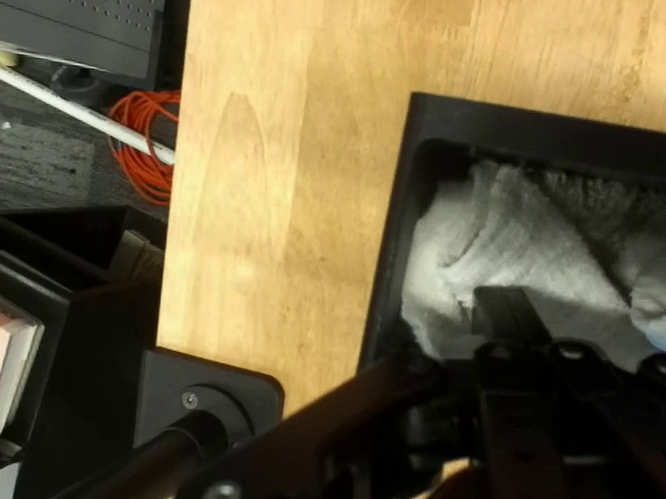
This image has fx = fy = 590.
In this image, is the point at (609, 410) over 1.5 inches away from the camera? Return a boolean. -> True
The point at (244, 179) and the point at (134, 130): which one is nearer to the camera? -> The point at (244, 179).
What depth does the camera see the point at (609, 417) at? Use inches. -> Roughly 3.7 inches.
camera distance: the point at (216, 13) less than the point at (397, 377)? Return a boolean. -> False
